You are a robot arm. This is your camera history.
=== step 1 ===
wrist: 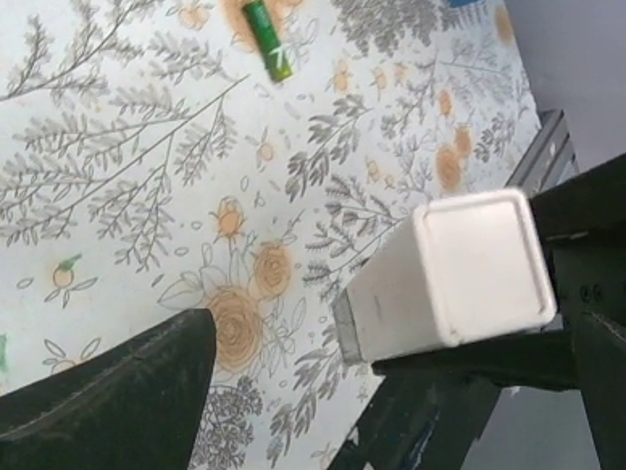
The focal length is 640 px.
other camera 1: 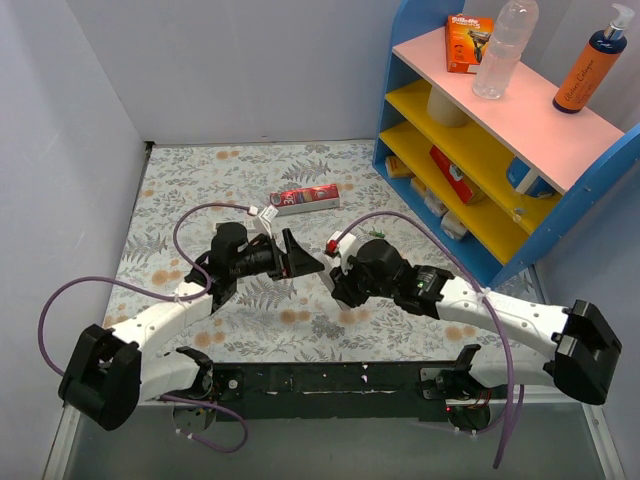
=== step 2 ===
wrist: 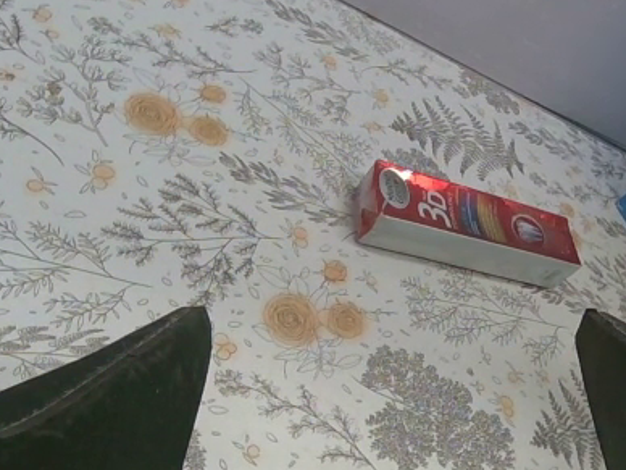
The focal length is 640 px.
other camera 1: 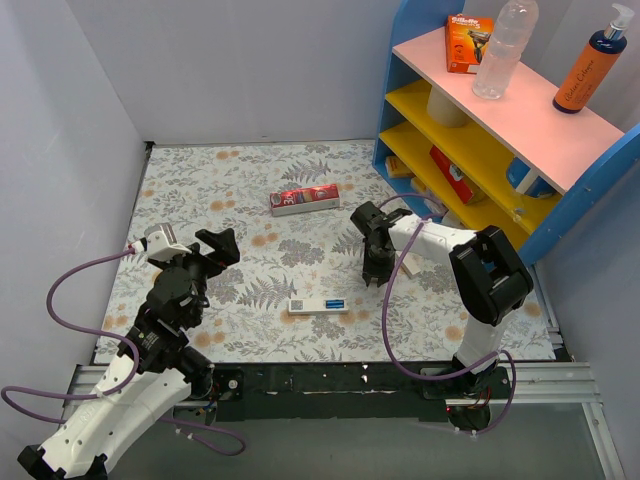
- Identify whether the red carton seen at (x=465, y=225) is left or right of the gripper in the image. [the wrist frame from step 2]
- right
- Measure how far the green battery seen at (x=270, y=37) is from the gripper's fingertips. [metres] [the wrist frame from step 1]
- 0.245 meters
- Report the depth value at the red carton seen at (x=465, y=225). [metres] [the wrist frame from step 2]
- 0.507 meters
